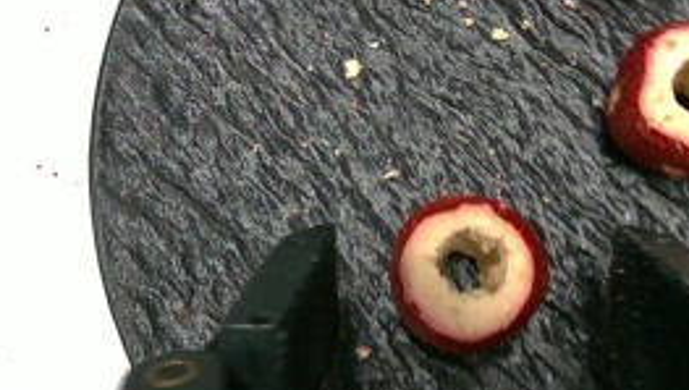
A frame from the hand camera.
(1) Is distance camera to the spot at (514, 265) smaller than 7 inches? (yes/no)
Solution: Yes.
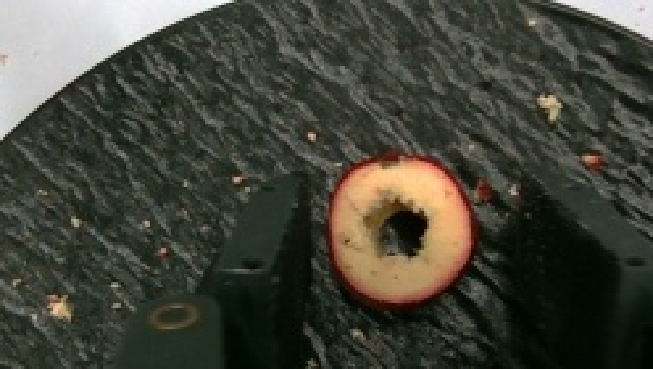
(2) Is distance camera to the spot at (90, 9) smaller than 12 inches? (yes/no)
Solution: Yes.
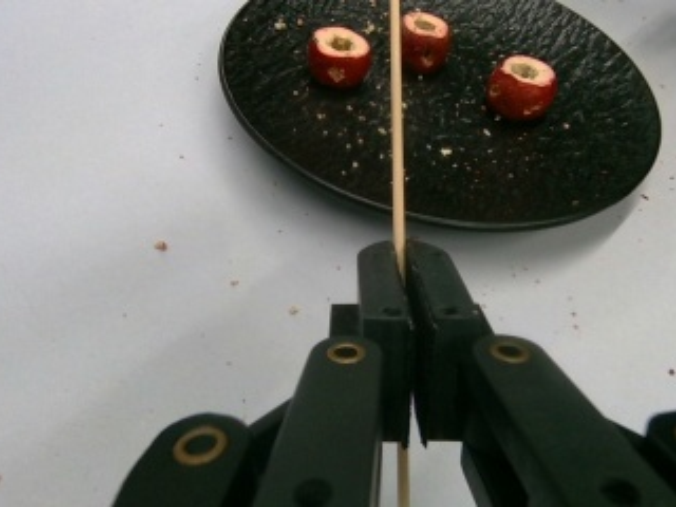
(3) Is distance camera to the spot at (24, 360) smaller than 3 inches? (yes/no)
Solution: No.
